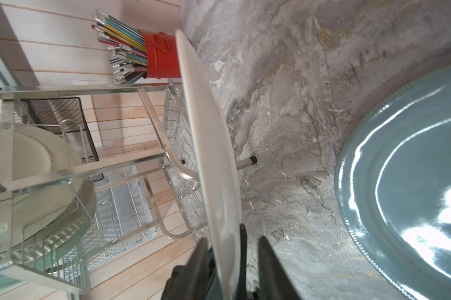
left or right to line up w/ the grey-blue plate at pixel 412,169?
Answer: right
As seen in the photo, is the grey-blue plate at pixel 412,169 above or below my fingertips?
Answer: above
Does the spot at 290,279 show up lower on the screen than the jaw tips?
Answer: yes
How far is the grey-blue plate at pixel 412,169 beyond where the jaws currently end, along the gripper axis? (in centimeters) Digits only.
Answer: 7.2
